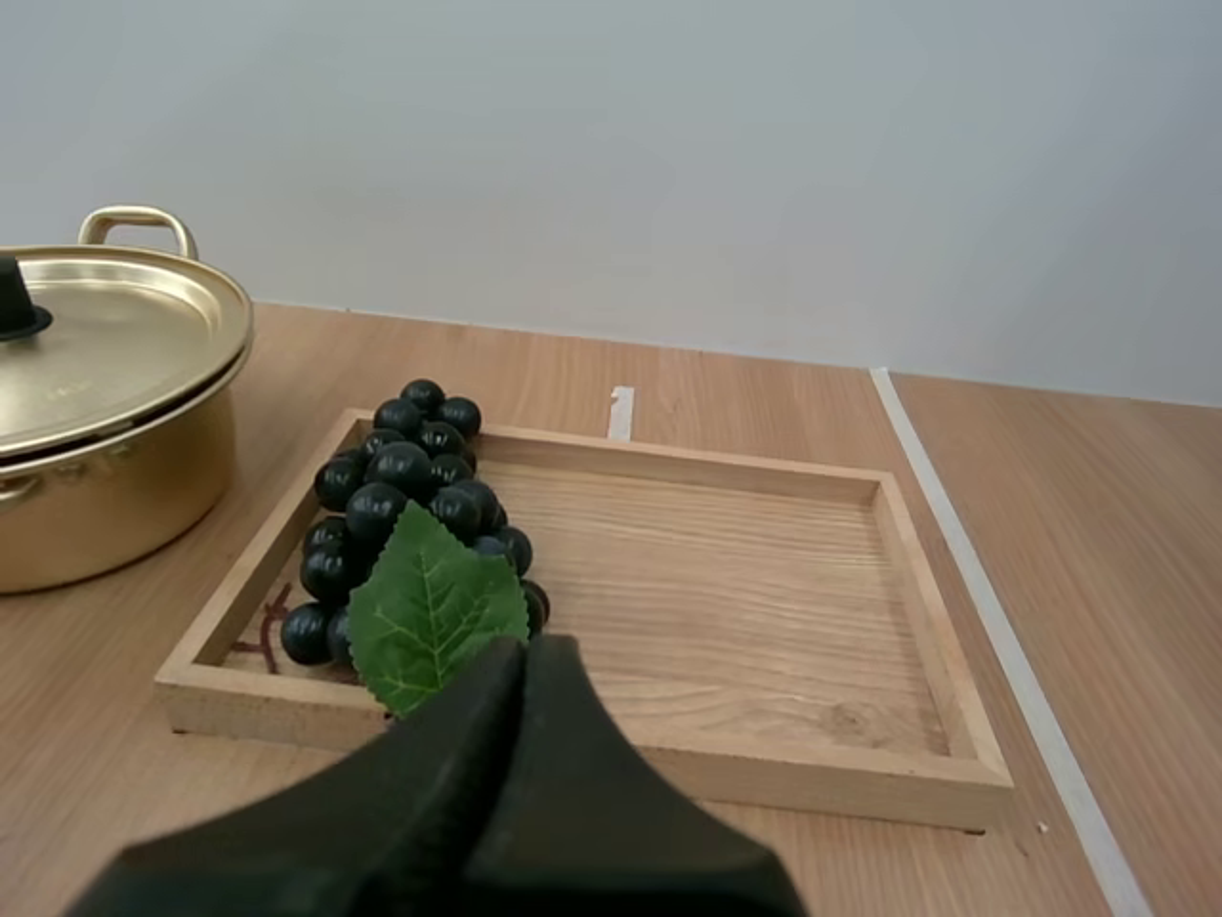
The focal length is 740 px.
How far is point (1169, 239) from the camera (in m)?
0.426
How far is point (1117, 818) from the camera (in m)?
0.240
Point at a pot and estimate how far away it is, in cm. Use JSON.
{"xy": [125, 342], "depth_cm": 28.5}
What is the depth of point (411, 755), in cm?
7.3
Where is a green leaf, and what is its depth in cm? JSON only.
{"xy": [434, 600], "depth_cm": 22.1}
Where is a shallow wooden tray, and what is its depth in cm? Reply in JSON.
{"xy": [753, 606], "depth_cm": 29.2}
